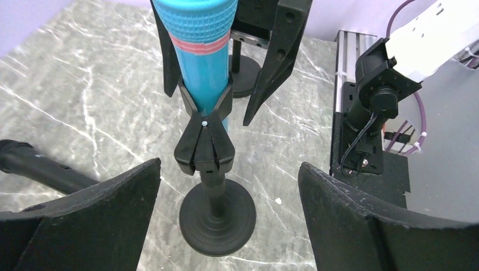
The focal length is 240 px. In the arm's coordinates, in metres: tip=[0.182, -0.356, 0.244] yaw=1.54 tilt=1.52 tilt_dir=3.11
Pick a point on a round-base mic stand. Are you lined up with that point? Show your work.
Round-base mic stand: pixel (218, 210)
Going straight down, the gripper lands at: (231, 245)
Offset right in the picture ~ -0.018 m
Offset up in the picture ~ 0.035 m
Picture right, in the arm's axes = (cos(yaw), sin(yaw)) = (cos(1.54), sin(1.54)) = (0.031, 1.000)
Picture up, in the arm's axes = (-sin(yaw), cos(yaw)) = (-1.000, 0.031)
Move = offset right * picture right + offset up * picture up = -0.018 * (0.031, 1.000) + 0.035 * (-1.000, 0.031) = (-0.036, -0.017) m
Target = tip + move = (0.182, -0.356) + (-0.036, -0.017) = (0.146, -0.373) m
Length of the move = sqrt((-0.036)**2 + (-0.017)**2) = 0.040 m
Lined up (within 0.02 m)? 0.040 >= 0.02, so no
